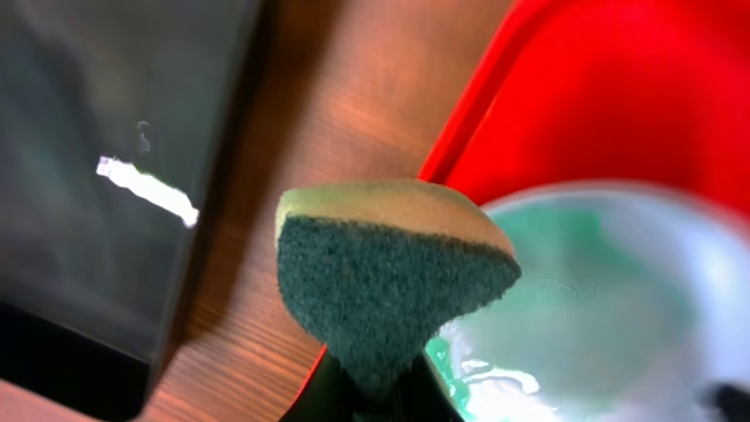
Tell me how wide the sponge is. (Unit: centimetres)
About 4.2 cm.

